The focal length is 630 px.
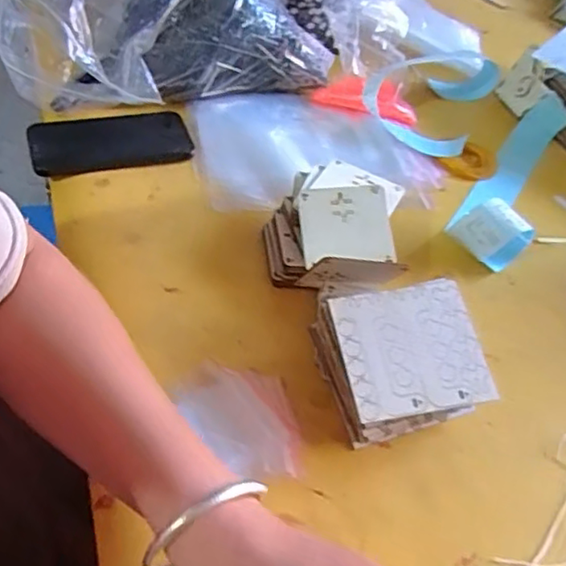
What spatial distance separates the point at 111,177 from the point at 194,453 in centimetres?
36.7

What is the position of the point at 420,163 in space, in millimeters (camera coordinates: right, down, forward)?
(151, -133, 703)

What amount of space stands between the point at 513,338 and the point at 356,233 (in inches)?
6.33

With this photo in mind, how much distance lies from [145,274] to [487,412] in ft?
0.969

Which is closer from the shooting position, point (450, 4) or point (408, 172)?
point (408, 172)

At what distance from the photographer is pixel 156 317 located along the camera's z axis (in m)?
0.514

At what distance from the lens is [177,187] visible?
618 millimetres

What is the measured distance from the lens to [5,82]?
2.114 meters

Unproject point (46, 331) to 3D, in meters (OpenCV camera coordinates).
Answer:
(-0.136, 0.028, 0.351)

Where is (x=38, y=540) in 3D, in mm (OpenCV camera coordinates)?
(-201, 211, 512)

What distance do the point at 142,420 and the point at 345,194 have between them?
291 mm

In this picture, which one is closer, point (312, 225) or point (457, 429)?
point (457, 429)

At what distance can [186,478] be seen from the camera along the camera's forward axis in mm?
308

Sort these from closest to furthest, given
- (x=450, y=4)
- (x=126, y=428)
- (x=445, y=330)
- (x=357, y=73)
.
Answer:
(x=126, y=428)
(x=445, y=330)
(x=357, y=73)
(x=450, y=4)

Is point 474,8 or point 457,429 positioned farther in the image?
point 474,8

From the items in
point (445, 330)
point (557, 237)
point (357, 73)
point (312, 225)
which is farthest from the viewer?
point (357, 73)

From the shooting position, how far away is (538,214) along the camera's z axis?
67.9 cm

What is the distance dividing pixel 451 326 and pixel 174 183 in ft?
1.001

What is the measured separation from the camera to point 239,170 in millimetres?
656

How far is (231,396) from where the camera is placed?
46.7 cm

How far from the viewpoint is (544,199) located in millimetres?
696

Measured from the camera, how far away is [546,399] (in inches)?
20.59

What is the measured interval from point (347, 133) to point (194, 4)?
0.230 metres
